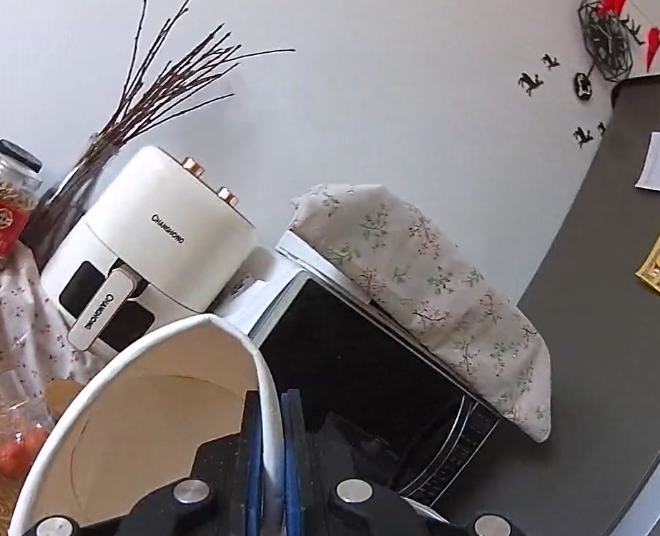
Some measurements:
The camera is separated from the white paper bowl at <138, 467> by 123 millimeters.
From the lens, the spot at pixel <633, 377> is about 698 millimeters away.
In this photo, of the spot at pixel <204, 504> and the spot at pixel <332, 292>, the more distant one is the spot at pixel <332, 292>.
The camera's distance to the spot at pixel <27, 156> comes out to 591 millimeters.
